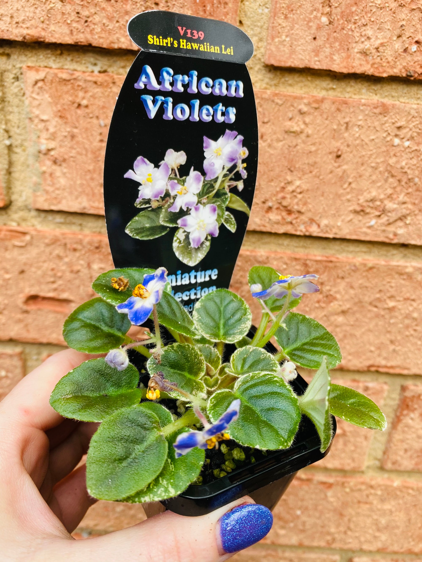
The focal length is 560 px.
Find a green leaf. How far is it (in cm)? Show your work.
Location: (319, 404)
Edges: (321, 451), (322, 359)
Apparent size = √((322 - 321)² + (451 - 359)²) = 92 px
Real size ≈ 3.0 cm
Distance = focal length × real size / apparent size = 560 × 3.0 / 92 = 18.3 cm
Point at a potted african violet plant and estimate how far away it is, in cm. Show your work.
Location: (203, 390)
Edges: (59, 383), (376, 405)
Apparent size = √((376 - 59)² + (405 - 383)²) = 318 px
Real size ≈ 11.0 cm
Distance = focal length × real size / apparent size = 560 × 11.0 / 318 = 19.4 cm
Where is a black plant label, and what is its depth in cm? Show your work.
Location: (183, 153)
Edges: (178, 299), (187, 16)
Apparent size = √((187 - 178)² + (299 - 16)²) = 283 px
Real size ≈ 10.6 cm
Distance = focal length × real size / apparent size = 560 × 10.6 / 283 = 21.0 cm
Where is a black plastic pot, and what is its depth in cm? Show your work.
Location: (255, 474)
Edges: (181, 515), (335, 427)
Apparent size = √((335 - 181)² + (515 - 427)²) = 177 px
Real size ≈ 5.9 cm
Distance = focal length × real size / apparent size = 560 × 5.9 / 177 = 18.7 cm
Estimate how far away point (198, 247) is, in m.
0.23
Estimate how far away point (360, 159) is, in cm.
25.3
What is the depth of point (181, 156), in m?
0.21
